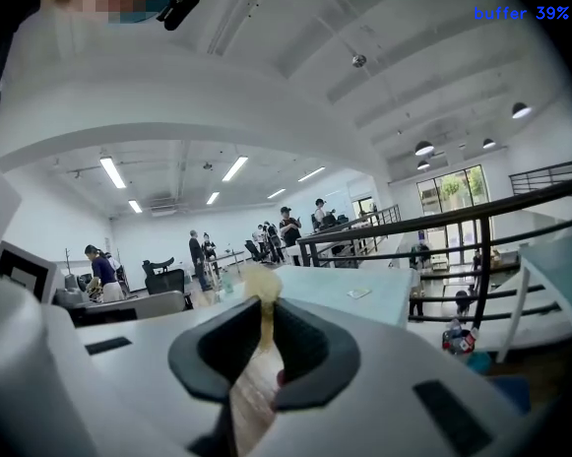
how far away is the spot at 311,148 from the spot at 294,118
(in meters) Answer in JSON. {"estimate_m": 0.48}
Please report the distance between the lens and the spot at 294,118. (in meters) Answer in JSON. {"estimate_m": 1.77}
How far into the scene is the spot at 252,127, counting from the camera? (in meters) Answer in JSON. {"estimate_m": 1.28}
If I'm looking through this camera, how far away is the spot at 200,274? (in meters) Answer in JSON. {"estimate_m": 3.52}
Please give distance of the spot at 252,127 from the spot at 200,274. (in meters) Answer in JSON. {"estimate_m": 3.74}
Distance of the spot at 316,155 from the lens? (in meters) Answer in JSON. {"estimate_m": 2.13}
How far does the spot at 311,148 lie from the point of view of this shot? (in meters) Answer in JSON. {"estimate_m": 1.89}
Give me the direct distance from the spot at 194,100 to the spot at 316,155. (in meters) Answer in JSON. {"estimate_m": 1.75}
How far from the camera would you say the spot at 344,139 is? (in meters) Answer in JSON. {"estimate_m": 2.77}
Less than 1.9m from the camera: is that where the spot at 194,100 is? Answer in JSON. {"estimate": true}
